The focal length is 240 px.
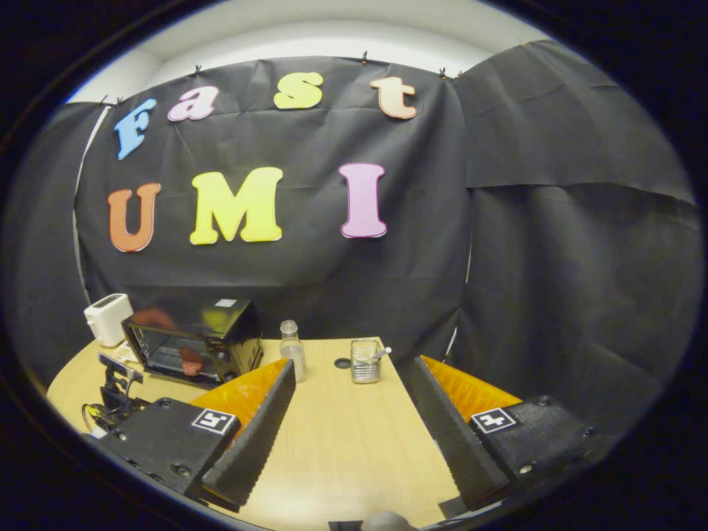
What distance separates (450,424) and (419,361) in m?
0.06

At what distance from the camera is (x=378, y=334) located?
90.8 cm

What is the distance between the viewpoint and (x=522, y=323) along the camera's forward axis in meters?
0.59

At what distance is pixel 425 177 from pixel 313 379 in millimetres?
856

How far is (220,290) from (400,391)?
2.336 ft

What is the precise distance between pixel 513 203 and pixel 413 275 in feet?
1.58

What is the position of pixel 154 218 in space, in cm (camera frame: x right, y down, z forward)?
(-77.9, -21.7, 66.5)

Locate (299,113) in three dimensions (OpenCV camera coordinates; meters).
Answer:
(-0.203, -0.660, 0.709)

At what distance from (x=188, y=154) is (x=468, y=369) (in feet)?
4.91

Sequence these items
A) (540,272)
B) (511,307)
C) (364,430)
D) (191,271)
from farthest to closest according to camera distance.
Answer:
(191,271)
(511,307)
(540,272)
(364,430)

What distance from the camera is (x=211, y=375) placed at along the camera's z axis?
459 millimetres

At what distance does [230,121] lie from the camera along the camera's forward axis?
661 mm

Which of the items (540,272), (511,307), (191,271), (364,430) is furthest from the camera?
(191,271)

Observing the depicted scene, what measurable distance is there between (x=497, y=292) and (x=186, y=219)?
1164 mm

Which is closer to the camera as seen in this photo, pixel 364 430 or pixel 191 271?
pixel 364 430

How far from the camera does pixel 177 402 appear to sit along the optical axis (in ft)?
0.20

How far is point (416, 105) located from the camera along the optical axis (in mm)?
756

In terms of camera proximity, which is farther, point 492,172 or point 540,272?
point 492,172

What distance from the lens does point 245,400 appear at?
0.09 metres

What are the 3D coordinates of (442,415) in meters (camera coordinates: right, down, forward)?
(0.042, 0.078, 0.083)

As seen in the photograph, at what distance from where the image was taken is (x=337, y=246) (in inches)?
32.22

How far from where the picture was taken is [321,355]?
2.157 feet

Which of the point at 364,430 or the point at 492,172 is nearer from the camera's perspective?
the point at 364,430
